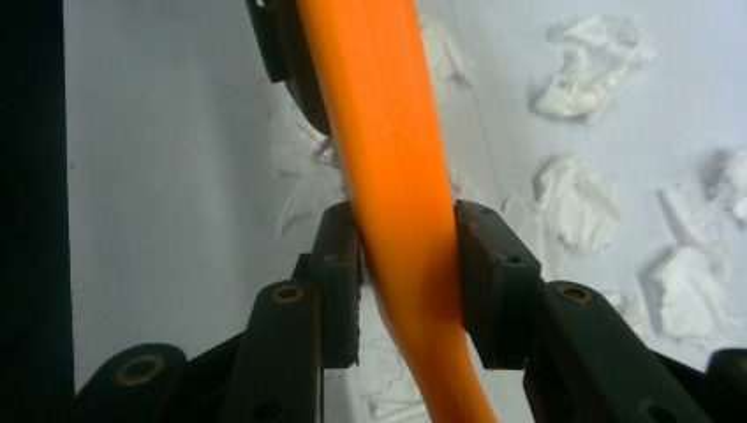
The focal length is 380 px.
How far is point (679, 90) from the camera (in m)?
0.247
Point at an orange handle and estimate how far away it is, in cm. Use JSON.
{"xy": [362, 30], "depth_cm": 7.4}
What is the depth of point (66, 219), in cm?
16.0
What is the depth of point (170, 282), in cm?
16.1
